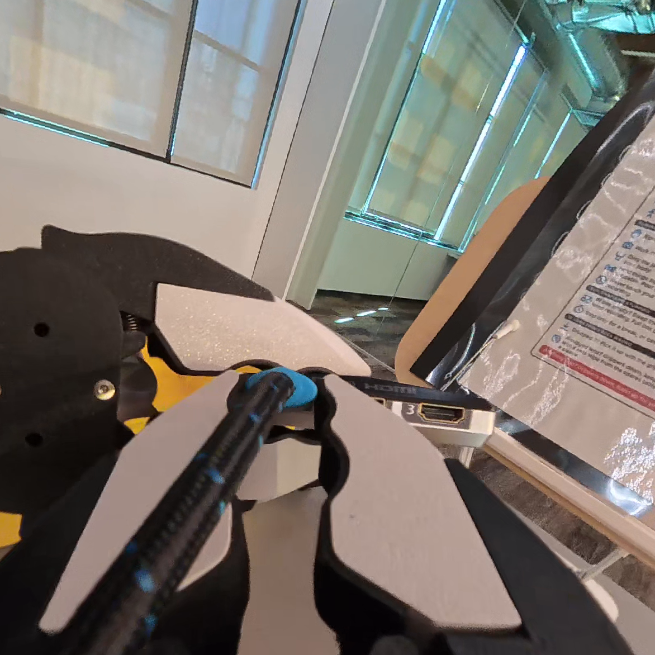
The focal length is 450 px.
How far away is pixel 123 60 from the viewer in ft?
8.603

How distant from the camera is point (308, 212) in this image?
350.4cm

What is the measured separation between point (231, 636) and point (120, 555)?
253mm

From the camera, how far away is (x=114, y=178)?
2.746 meters

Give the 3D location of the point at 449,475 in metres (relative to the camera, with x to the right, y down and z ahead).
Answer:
(0.024, 0.030, 0.089)

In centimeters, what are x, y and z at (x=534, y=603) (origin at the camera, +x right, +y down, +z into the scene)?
(3.0, 4.1, 6.4)

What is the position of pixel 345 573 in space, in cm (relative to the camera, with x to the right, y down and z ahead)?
(0.3, 3.9, 6.5)

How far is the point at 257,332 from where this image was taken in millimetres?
154

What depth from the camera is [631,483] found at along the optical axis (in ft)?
1.083

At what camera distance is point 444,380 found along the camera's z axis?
417 millimetres

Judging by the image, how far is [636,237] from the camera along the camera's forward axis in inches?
15.37

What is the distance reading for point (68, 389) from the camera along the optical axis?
0.119 metres

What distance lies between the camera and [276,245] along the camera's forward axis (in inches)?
145.74
